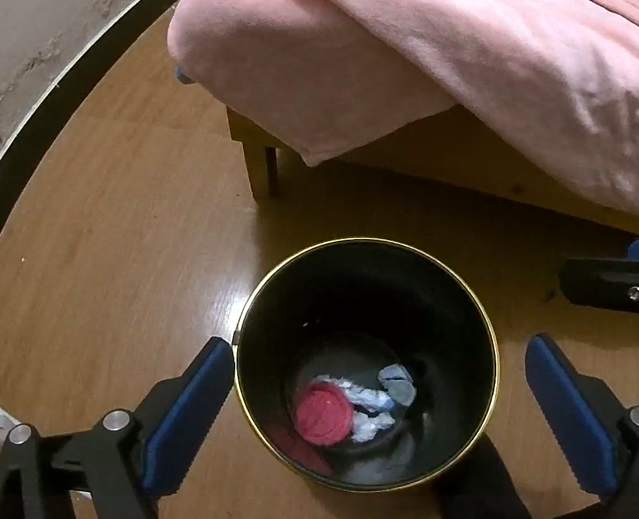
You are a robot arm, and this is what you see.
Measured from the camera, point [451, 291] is 37.6 cm away.
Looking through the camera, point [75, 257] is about 62.5 cm away.
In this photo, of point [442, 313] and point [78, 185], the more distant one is point [78, 185].
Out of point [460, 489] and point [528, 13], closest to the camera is point [528, 13].
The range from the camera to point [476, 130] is 41.5 cm.
